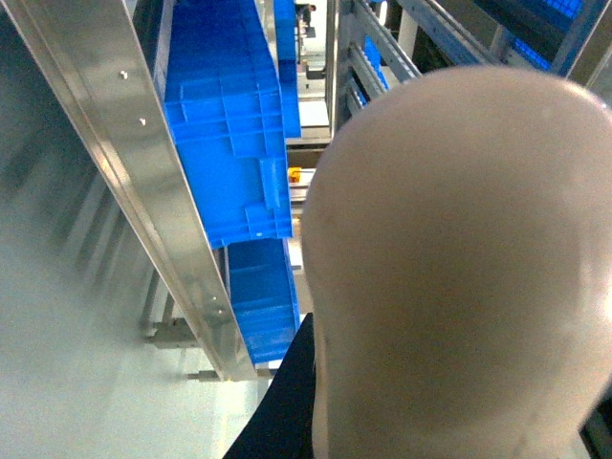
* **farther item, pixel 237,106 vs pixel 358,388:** pixel 237,106
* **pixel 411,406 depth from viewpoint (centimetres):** 7
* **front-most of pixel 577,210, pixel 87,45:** pixel 577,210
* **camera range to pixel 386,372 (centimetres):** 7
